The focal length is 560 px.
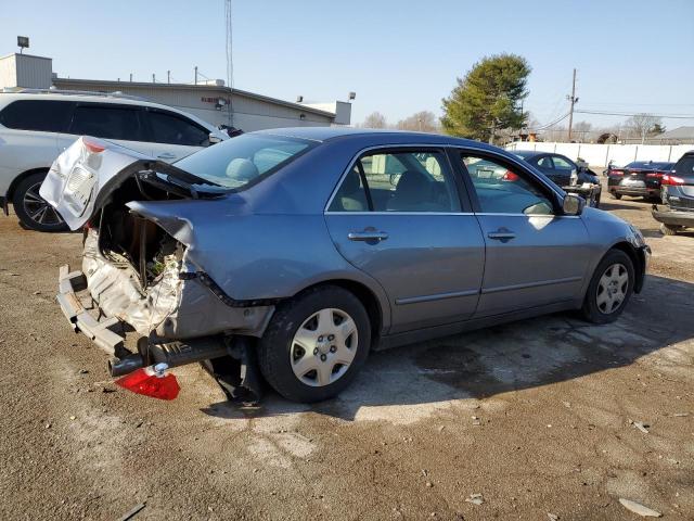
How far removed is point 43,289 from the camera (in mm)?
5262

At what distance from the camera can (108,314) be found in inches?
130

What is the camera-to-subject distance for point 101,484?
101 inches

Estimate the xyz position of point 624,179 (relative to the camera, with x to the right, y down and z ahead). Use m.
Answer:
(8.86, -2.58, 18.06)

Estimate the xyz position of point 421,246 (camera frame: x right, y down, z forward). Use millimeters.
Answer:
(482, -88, 3662)

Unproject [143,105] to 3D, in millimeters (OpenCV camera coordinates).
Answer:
(-3055, -2322, 8484)

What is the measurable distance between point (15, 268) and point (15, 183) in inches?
89.0

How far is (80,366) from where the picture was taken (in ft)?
12.2

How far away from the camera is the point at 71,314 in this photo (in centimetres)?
335

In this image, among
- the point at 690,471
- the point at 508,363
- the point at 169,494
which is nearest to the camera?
the point at 169,494

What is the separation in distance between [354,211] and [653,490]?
2.16m

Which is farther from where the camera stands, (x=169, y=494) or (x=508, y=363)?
(x=508, y=363)

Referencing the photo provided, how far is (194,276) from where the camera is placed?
2840mm

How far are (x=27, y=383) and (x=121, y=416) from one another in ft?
2.46

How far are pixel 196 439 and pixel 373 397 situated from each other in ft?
3.71

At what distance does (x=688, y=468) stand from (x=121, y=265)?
11.2 ft

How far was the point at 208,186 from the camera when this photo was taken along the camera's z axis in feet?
10.8

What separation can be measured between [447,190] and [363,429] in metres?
1.77

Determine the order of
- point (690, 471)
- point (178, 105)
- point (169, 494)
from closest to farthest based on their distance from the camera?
point (169, 494)
point (690, 471)
point (178, 105)

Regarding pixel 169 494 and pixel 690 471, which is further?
pixel 690 471

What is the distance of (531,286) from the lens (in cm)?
446

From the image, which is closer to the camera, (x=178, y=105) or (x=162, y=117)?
(x=162, y=117)

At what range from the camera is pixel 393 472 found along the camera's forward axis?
279cm
